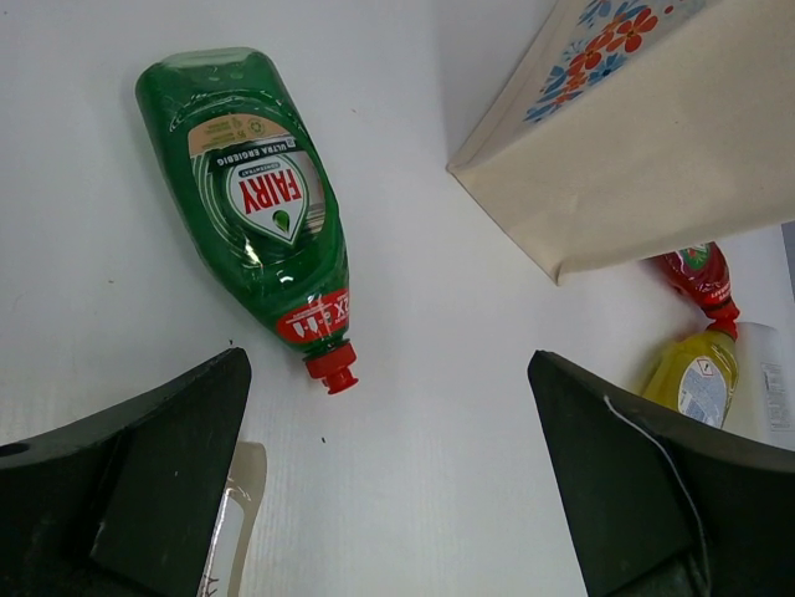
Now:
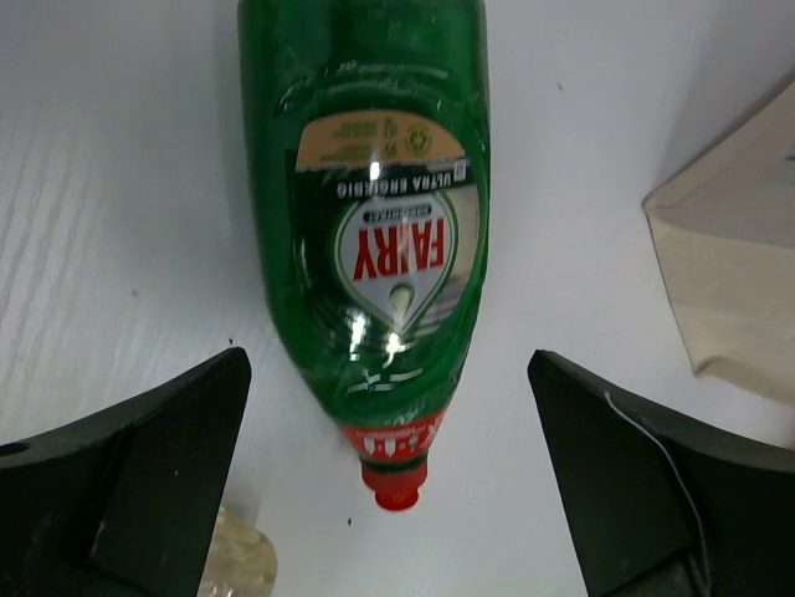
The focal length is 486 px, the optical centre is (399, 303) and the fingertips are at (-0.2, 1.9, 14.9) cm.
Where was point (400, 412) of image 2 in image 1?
[308, 294]
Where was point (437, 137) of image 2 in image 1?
[267, 124]
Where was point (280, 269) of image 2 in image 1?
[199, 219]
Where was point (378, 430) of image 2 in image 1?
[298, 312]
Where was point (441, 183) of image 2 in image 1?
[280, 149]
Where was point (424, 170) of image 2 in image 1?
[266, 143]
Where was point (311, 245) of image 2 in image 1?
[213, 198]
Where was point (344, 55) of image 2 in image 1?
[198, 91]
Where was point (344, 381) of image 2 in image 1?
[264, 284]
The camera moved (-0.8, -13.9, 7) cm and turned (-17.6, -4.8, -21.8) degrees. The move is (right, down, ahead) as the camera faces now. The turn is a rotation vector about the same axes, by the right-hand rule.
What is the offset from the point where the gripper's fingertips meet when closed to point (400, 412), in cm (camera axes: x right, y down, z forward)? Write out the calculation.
Same point in image 1: (308, 294)
Lens distortion: small
Without the rotation = (308, 294) rotated by (17.6, 4.8, 21.8) degrees = (384, 115)
Parallax in y = 115 - 412 = -297 px
Pixels from centre = 115 - 303 = -188 px
Depth = (focal length × move down - pixels from centre × move ahead) / parallax = (486 × (-13.9) - (-188) × 7) / (-297) = (-6755.4 - (-1316)) / (-297) = -5439.4 / (-297) = 18.3 cm
Right of the camera = (x - centre x) × depth / focal length = (400 - 399) × 18.3 / 486 = 0.0 cm
Down from the camera = (y - centre y) × depth / focal length = (412 - 303) × 18.3 / 486 = 4.1 cm
From the fingertips = (right, down, depth) - fingertips = (0.0, 4.1, 18.3) - (-0.2, 1.9, 14.9) = (0.2, 2.2, 3.4) cm
If I closed now, would that point be between the fingertips? no
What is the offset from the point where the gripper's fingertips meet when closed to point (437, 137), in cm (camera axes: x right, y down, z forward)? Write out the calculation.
Same point in image 1: (267, 124)
Lens distortion: small
Without the rotation = (267, 124) rotated by (17.6, 4.8, 21.8) degrees = (408, -105)
Parallax in y = -105 - 137 = -242 px
Pixels from centre = -105 - 303 = -408 px
Depth = (focal length × move down - pixels from centre × move ahead) / parallax = (486 × (-13.9) - (-408) × 7) / (-242) = (-6755.4 - (-2856)) / (-242) = -3899.4 / (-242) = 16.1 cm
Right of the camera = (x - centre x) × depth / focal length = (437 - 399) × 16.1 / 486 = 1.3 cm
Down from the camera = (y - centre y) × depth / focal length = (137 - 303) × 16.1 / 486 = -5.5 cm
From the fingertips = (right, down, depth) - fingertips = (1.3, -5.5, 16.1) - (-0.2, 1.9, 14.9) = (1.5, -7.4, 1.2) cm
If I closed now, would that point be between the fingertips? no
